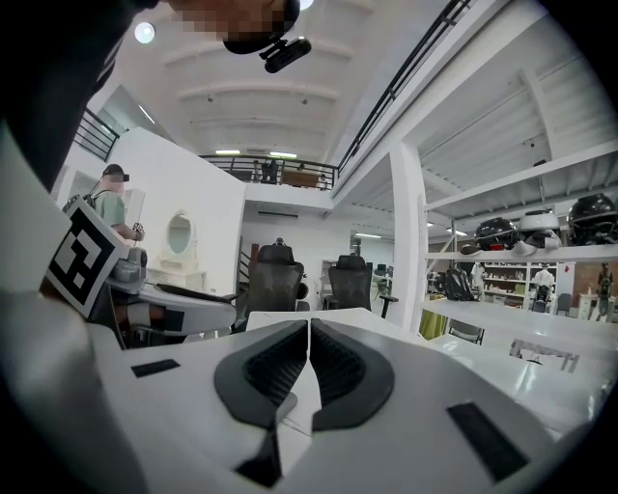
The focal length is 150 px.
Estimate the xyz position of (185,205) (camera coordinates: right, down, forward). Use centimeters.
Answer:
(-181.4, -62.7, 172.6)

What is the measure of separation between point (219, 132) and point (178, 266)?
6.337m

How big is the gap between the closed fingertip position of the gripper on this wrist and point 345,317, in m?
0.728

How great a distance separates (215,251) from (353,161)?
2.521 metres

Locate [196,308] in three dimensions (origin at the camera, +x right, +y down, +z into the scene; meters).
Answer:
(-0.106, 0.057, 0.112)

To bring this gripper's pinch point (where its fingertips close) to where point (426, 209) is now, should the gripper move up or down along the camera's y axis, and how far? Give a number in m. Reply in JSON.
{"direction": "up", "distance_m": 0.384}

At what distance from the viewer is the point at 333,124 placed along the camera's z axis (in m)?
4.022

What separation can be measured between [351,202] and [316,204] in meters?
0.861

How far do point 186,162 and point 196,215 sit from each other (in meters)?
0.969

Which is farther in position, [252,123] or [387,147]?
[252,123]

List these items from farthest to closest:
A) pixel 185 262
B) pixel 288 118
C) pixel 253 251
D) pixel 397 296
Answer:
pixel 288 118
pixel 253 251
pixel 185 262
pixel 397 296

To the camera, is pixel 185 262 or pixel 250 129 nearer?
pixel 185 262

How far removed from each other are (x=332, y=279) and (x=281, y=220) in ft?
10.994

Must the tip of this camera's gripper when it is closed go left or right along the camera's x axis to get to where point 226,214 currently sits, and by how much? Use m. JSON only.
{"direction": "left", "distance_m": 1.147}

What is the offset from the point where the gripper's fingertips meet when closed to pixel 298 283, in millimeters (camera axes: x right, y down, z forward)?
(-91, 264, 1179)

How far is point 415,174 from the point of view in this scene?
1184 millimetres

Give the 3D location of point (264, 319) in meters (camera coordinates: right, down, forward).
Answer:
(-0.218, 0.344, 0.642)

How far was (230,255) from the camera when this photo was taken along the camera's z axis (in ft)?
5.981

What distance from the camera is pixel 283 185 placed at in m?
3.391

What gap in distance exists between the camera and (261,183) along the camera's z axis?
10.843 ft

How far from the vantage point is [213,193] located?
1821 millimetres

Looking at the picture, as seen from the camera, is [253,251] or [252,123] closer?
[253,251]

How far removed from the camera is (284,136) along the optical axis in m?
5.158

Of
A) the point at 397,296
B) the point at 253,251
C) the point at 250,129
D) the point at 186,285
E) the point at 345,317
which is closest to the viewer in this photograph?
the point at 345,317

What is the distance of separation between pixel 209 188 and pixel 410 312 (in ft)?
9.361

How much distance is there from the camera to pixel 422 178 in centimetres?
119.5

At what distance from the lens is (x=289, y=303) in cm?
123.0
